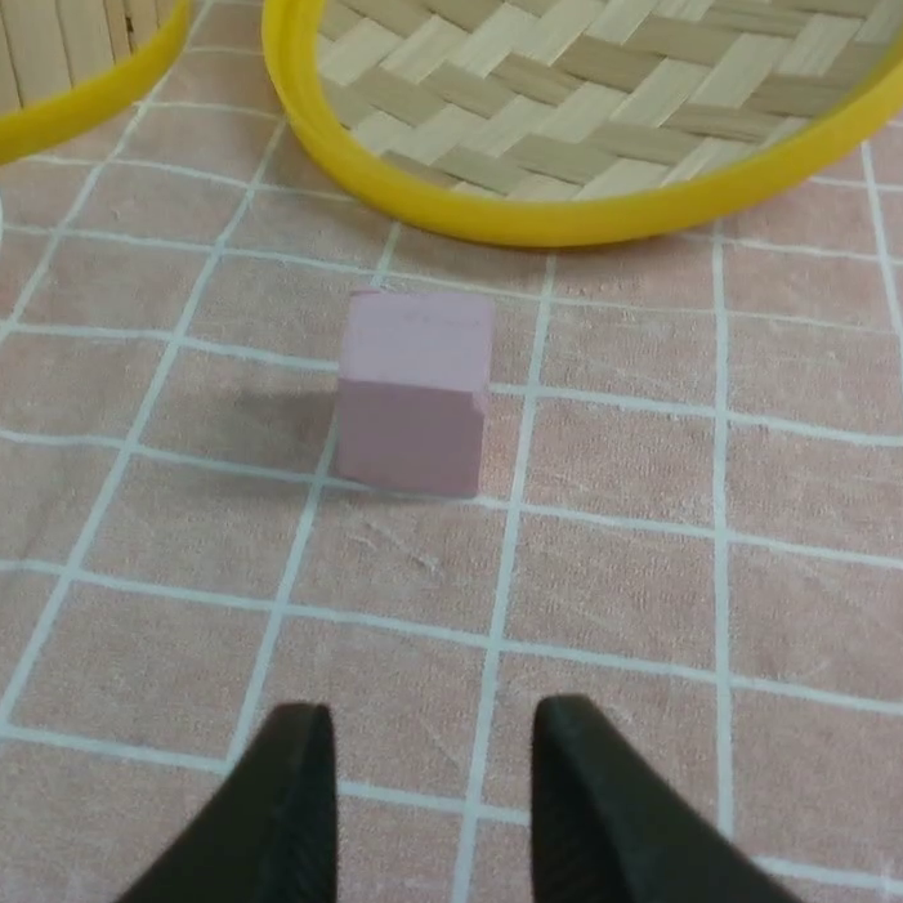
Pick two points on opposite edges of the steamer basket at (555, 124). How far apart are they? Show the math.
Actual size ≈ 17.4 cm
Edge pixels: (291, 123), (884, 123)
Size in pixels = 884 - 291 = 593 px
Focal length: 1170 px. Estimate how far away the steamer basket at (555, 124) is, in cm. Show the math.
Distance from the camera = focal length · actual size / size in pixels = 1170 · 17.4 / 593 = 34.3 cm
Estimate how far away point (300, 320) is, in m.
0.324
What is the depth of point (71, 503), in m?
0.277
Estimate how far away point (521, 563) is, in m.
0.265
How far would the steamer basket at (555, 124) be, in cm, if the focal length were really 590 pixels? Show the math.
Distance from the camera = focal length · actual size / size in pixels = 590 · 17.4 / 593 = 17.3 cm
